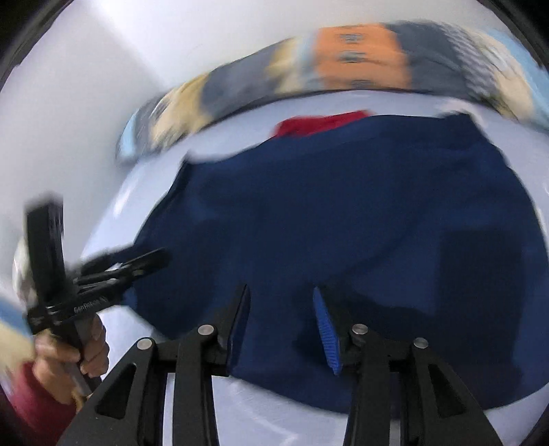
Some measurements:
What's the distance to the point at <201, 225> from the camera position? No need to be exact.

Around 9 in.

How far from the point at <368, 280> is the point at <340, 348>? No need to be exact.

Around 3 in.

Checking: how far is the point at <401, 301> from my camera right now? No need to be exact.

Around 5 in.

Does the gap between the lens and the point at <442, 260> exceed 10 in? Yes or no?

No.

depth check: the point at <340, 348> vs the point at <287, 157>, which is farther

The point at <287, 157>.

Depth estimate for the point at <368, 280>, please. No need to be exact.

Around 5 in.

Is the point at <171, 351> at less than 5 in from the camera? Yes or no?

Yes.

